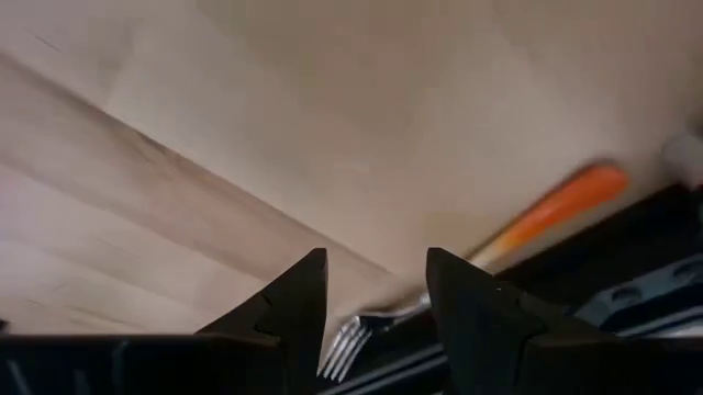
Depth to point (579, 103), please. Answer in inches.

approx. 4.0 inches

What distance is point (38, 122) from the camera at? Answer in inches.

approx. 4.2 inches

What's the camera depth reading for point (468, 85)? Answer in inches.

approx. 3.8 inches

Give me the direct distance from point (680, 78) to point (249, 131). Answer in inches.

approx. 4.8 inches

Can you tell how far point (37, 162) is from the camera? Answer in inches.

approx. 4.7 inches

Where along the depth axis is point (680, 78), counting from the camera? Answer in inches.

approx. 3.7 inches

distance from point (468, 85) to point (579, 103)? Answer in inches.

approx. 1.3 inches

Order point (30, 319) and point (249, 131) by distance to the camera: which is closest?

point (249, 131)

